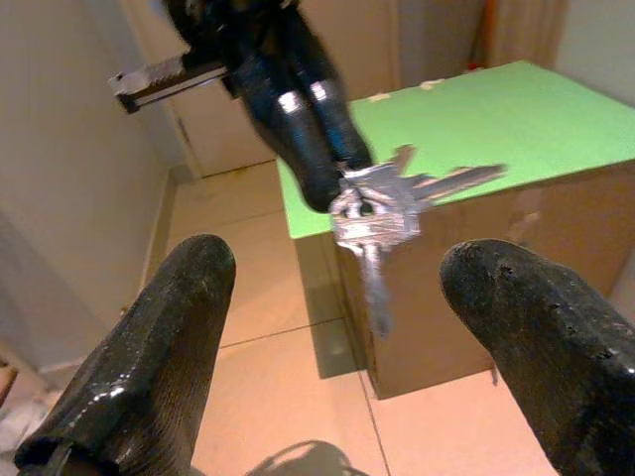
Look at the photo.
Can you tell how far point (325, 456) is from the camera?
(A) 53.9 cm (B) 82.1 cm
B
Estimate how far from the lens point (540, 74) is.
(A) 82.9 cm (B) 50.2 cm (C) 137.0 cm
A
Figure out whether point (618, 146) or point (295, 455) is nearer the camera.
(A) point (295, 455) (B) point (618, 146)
B
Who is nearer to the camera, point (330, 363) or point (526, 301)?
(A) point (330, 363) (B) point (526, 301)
B
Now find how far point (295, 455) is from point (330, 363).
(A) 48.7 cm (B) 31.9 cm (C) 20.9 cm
C
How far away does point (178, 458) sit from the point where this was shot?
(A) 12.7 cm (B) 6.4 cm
B
